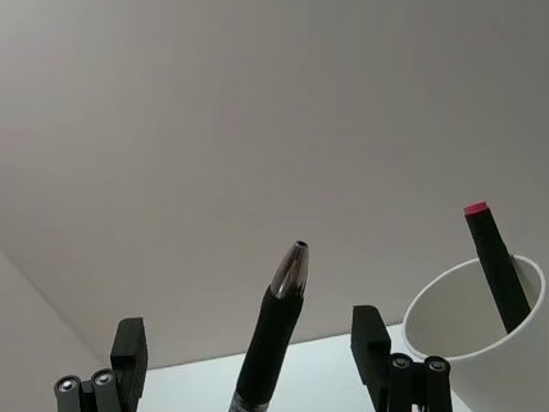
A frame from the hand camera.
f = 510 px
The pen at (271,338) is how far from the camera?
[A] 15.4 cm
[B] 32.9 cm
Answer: [A] 15.4 cm
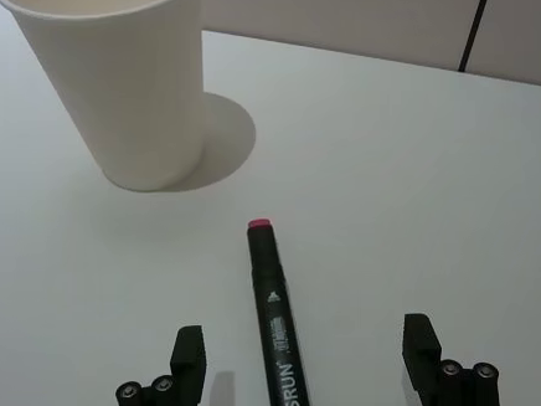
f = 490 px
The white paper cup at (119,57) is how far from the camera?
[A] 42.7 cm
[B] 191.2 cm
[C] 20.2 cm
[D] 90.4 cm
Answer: [C] 20.2 cm
